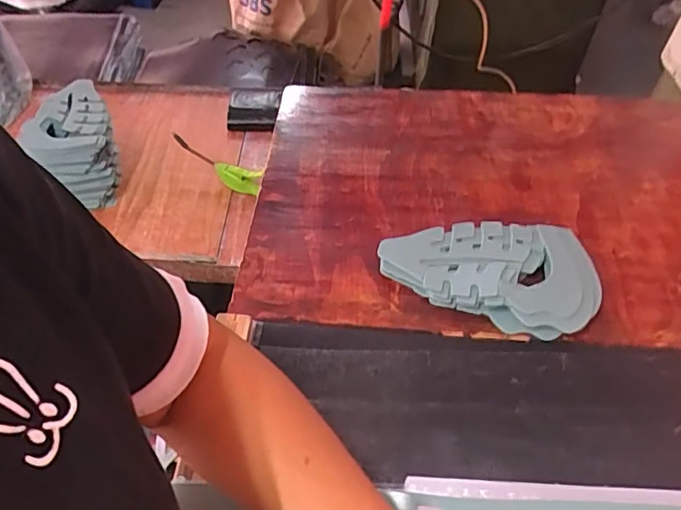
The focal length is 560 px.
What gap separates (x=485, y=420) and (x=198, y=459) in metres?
0.241

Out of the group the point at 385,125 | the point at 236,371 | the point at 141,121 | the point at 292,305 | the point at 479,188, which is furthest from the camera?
the point at 141,121

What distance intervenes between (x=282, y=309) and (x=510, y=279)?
0.733 feet

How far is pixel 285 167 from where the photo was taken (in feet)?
2.325

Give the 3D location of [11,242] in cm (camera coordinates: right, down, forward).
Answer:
(-12.5, -0.5, 20.6)

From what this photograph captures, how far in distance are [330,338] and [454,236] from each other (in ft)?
0.575

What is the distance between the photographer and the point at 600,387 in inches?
19.36

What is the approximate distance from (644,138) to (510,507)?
21.85 inches

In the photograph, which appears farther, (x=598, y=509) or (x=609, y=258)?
(x=609, y=258)

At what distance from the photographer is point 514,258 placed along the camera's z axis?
0.578m

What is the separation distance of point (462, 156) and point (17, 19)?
2.272 m

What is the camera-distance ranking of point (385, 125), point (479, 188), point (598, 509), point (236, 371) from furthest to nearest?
point (385, 125), point (479, 188), point (598, 509), point (236, 371)

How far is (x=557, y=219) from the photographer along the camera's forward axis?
62.0 centimetres

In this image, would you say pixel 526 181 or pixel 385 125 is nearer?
pixel 526 181

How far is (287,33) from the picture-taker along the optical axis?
2.355 m

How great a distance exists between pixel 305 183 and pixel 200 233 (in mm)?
299

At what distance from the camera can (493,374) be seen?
0.497 metres

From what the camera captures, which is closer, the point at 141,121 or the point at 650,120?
the point at 650,120

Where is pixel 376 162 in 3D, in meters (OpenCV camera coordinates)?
(0.045, -0.116, 0.711)

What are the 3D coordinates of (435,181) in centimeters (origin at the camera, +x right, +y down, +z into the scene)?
(11.1, -8.7, 67.6)

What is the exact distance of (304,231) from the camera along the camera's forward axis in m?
0.629

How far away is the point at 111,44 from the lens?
209.4 centimetres

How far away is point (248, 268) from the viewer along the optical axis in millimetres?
587
